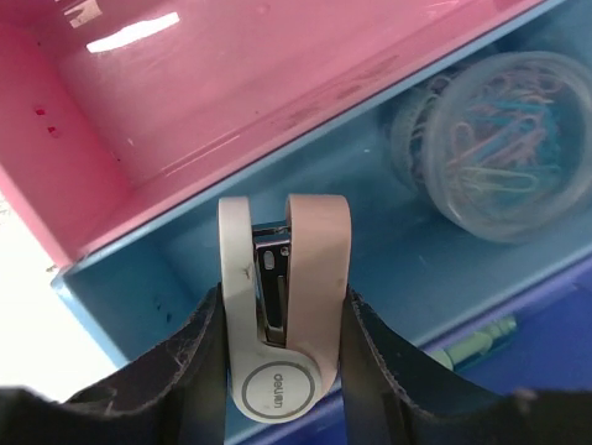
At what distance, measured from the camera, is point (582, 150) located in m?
0.158

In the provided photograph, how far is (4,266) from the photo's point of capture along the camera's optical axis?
0.644ft

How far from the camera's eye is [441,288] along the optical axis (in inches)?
6.41

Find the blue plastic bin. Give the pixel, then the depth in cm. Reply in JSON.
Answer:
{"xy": [147, 294], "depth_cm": 16.6}

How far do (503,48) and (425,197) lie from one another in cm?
5.4

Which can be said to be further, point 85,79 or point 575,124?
point 85,79

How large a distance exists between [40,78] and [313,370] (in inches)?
5.04

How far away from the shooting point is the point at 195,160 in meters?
0.189

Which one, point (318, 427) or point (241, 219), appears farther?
point (318, 427)

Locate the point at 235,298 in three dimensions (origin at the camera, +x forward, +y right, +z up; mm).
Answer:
(123, -16, -19)

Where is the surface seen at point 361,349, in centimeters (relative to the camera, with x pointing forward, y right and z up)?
(9.8, 1.3, -2.6)

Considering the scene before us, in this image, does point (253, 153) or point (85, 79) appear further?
point (85, 79)

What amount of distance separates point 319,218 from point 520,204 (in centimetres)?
8.0

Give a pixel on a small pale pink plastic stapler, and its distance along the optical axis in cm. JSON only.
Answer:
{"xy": [277, 387], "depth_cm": 13.1}

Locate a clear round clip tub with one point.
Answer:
[512, 140]

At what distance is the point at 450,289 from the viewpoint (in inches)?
6.30

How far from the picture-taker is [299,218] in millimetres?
124

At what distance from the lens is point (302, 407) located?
13.3 centimetres

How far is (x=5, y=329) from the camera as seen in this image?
0.670 feet

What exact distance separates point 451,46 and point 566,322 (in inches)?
6.21
